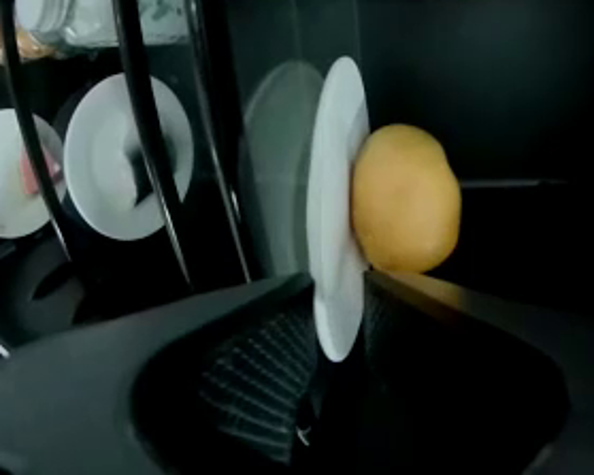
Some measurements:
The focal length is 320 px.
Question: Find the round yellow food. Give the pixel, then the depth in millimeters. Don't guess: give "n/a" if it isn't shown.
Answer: (405, 201), 158 mm

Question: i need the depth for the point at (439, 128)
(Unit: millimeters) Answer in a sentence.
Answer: The distance between the lens and the point at (439, 128) is 287 mm.

